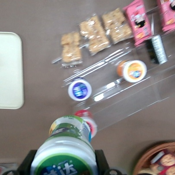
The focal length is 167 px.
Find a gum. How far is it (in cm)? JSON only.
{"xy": [64, 170], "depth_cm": 12.5}
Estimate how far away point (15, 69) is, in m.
0.582
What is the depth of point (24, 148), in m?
0.654
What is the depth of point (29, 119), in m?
0.626
